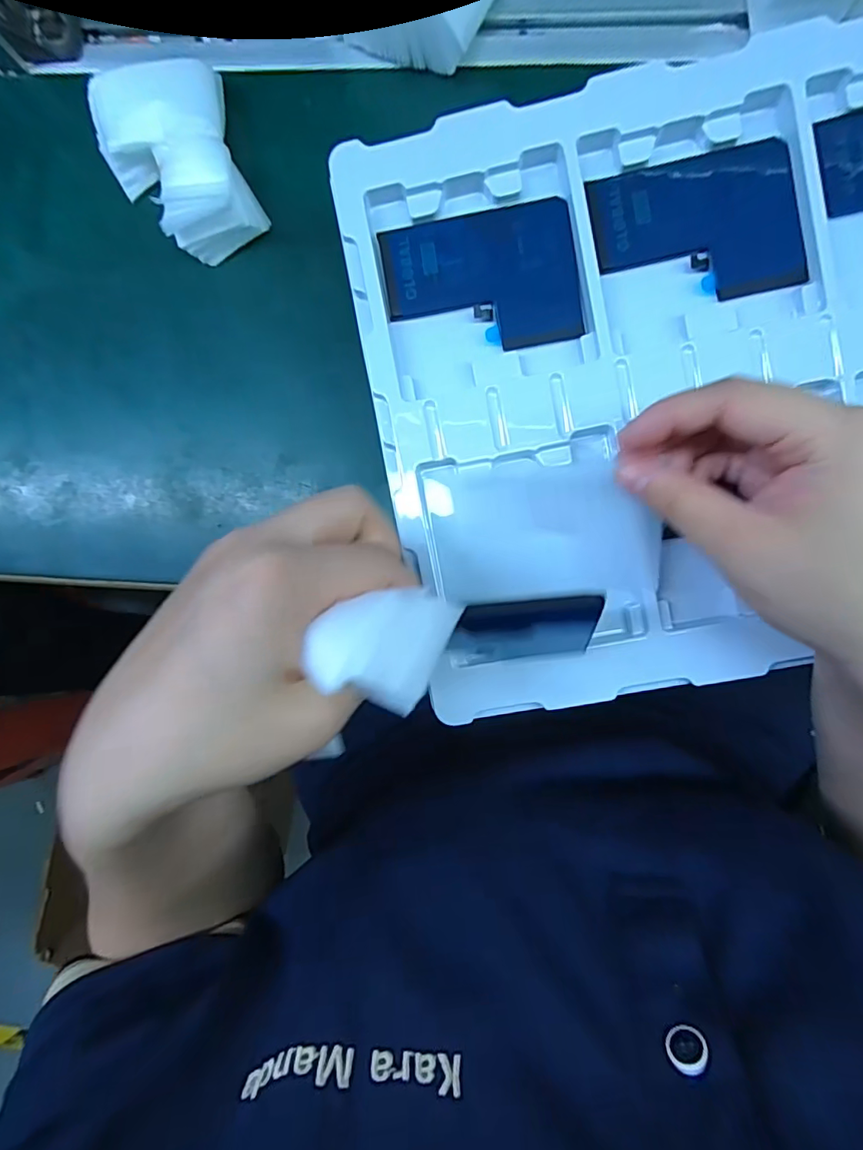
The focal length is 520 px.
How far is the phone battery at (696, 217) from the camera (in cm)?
24.3
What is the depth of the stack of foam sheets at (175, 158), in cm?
29.1
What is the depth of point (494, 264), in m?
0.249
